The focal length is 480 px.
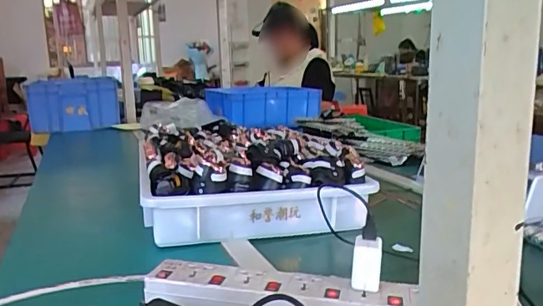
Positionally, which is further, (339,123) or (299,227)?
(339,123)

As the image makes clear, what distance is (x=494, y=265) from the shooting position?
26.3 cm

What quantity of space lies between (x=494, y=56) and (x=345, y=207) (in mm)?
556

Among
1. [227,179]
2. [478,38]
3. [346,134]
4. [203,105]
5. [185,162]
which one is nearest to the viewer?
[478,38]

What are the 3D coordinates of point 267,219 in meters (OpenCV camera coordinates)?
(-0.006, 0.103, 0.753)

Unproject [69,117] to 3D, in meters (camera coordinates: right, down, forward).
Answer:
(-0.939, -0.165, 2.256)

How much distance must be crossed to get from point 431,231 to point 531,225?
0.560 m

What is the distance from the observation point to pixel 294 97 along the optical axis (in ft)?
6.941

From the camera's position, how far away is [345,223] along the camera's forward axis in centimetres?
79.3

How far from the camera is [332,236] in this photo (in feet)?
2.601

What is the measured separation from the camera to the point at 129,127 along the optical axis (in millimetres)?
2267

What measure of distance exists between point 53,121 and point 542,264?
210.6 cm

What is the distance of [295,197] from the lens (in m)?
0.747

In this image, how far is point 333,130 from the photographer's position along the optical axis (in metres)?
1.557

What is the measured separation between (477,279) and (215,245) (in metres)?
0.531

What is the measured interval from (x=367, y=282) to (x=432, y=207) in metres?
0.246

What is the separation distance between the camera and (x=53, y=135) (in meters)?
2.287

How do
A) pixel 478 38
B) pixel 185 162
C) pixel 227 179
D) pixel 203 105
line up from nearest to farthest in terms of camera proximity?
pixel 478 38 < pixel 227 179 < pixel 185 162 < pixel 203 105

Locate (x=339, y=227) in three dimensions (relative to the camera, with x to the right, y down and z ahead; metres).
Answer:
(0.111, 0.122, 0.792)

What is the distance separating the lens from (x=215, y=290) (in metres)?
0.518

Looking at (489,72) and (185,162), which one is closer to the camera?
(489,72)

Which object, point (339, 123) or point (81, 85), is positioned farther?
point (81, 85)

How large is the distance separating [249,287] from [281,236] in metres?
0.259
